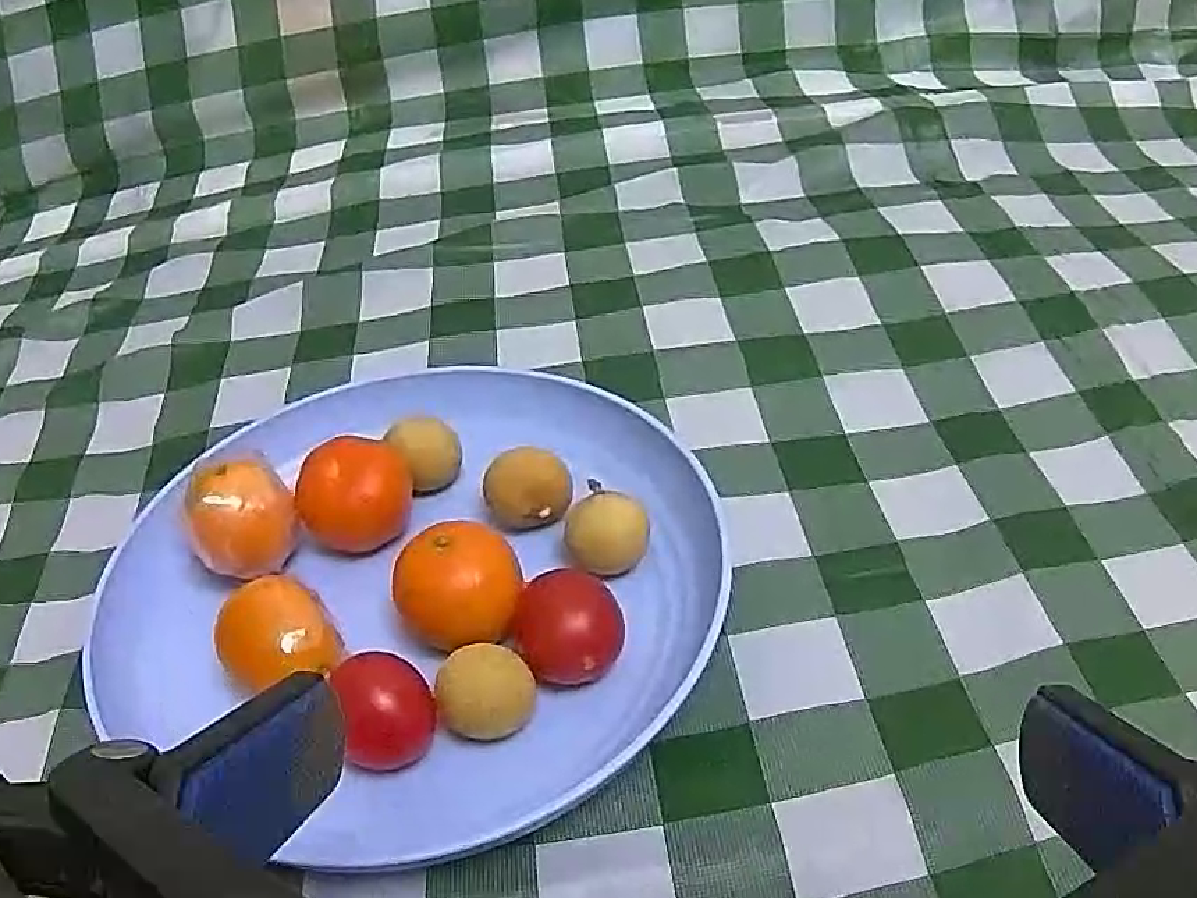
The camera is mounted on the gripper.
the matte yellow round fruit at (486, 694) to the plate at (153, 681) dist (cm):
11
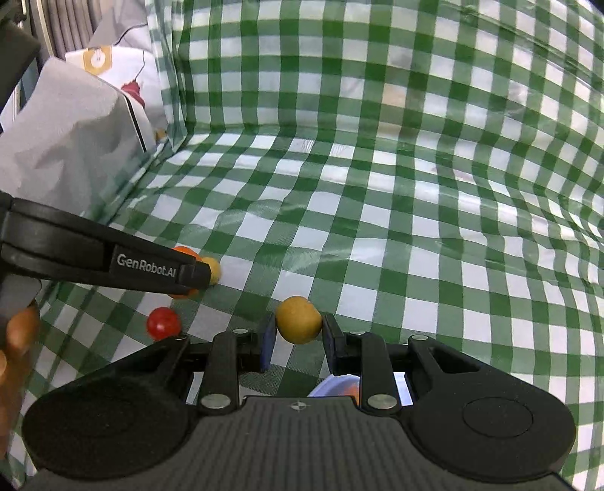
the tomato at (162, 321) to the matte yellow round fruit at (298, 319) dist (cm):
14
